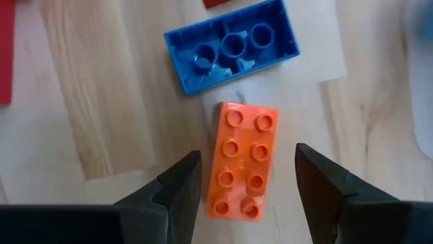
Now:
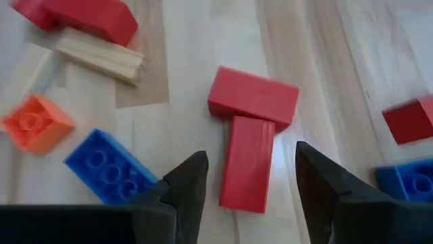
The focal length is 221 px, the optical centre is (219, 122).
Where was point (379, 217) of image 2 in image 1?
on the gripper
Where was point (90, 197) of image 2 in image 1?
out of view
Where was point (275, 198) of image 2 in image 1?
[38, 90]
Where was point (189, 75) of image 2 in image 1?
out of view
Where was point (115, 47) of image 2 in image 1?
out of view
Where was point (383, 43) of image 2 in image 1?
out of view
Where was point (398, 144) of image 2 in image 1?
[206, 9]
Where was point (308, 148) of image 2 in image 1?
on the gripper
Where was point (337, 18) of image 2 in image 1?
out of view
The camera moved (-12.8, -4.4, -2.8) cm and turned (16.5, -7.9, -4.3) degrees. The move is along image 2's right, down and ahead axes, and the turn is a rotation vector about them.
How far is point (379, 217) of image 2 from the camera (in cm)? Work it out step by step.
In image 1: it moves with the camera, so can't triangulate
Estimated depth ≈ 4.6 cm
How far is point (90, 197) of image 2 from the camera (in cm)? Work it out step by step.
In image 1: out of view, so can't triangulate
Estimated depth ≈ 16.9 cm
